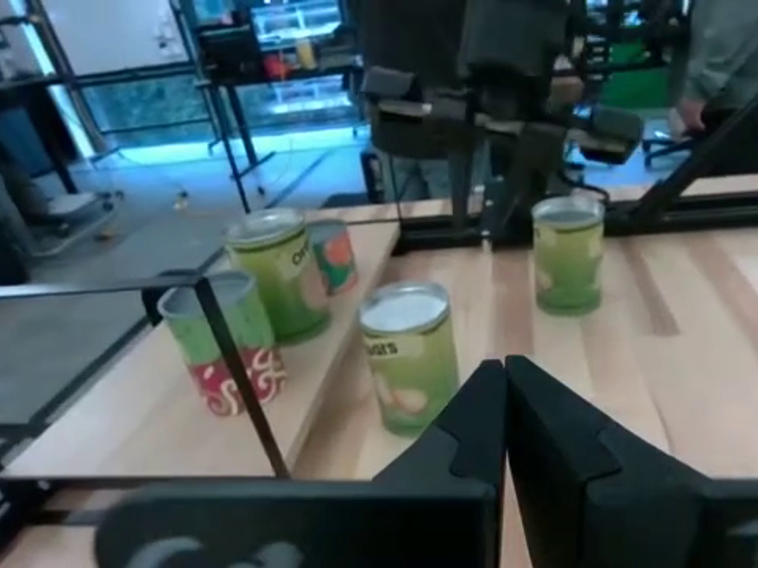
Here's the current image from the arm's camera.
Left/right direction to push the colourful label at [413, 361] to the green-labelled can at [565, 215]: right.
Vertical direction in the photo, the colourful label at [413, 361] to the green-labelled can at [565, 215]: up.
